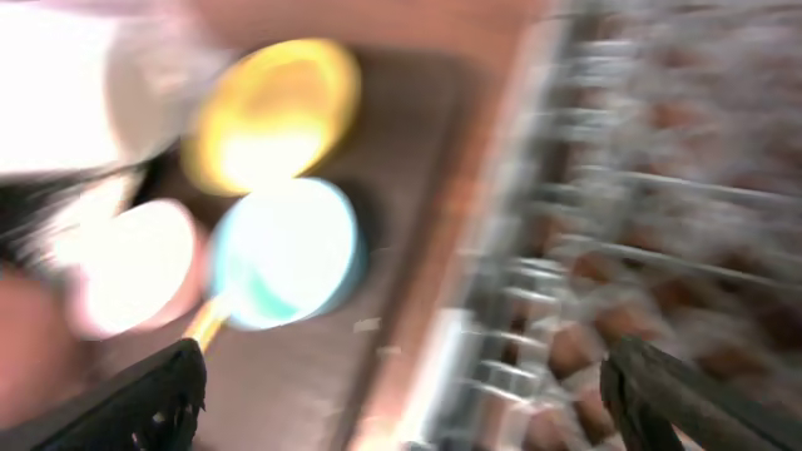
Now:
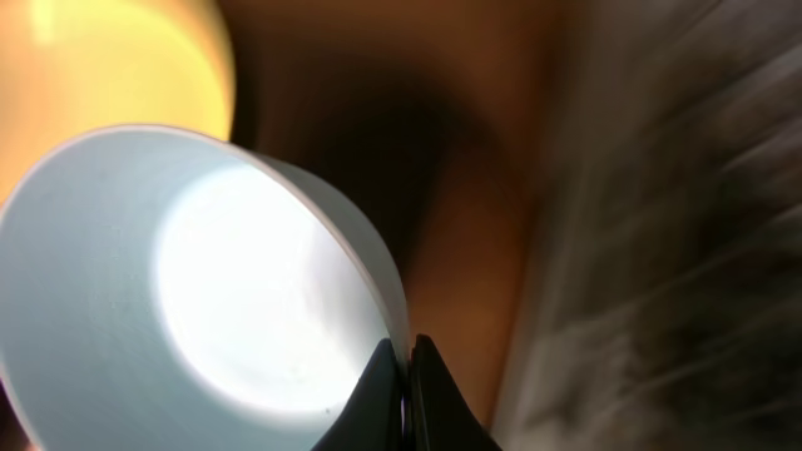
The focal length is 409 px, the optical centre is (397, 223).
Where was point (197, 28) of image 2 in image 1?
[332, 62]
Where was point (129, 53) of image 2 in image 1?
[299, 82]
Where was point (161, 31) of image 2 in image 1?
[315, 69]
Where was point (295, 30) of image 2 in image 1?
[384, 59]
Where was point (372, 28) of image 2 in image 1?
[427, 51]
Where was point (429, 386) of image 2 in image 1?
on the gripper
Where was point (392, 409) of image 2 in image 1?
on the gripper
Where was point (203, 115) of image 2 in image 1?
[331, 105]
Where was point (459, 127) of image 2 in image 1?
[476, 95]
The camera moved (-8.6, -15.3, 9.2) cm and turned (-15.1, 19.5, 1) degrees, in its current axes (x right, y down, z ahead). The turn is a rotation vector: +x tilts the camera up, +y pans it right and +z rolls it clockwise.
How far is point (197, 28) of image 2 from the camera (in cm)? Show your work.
In image 1: (332, 62)
Lens distortion: small
Without the rotation = (332, 62) rotated by (15.1, -19.5, -1) degrees = (142, -114)
Parallax in y = -114 − 28 = -142 px
Pixels from centre = -114 − 223 = -337 px
Depth = (focal length × move down − pixels from centre × move ahead) ÷ parallax = (409 × (-15.3) − (-337) × 9.2) ÷ (-142) = (-6257.7 − (-3100.4)) ÷ (-142) = -3157.3 ÷ (-142) = 22.2 cm
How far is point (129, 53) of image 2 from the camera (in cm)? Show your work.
In image 1: (299, 82)
Lens distortion: small
Without the rotation = (299, 82) rotated by (15.1, -19.5, -1) degrees = (94, -92)
Parallax in y = -92 − 53 = -145 px
Pixels from centre = -92 − 223 = -315 px
Depth = (focal length × move down − pixels from centre × move ahead) ÷ parallax = (409 × (-15.3) − (-315) × 9.2) ÷ (-145) = (-6257.7 − (-2898)) ÷ (-145) = -3359.7 ÷ (-145) = 23.2 cm
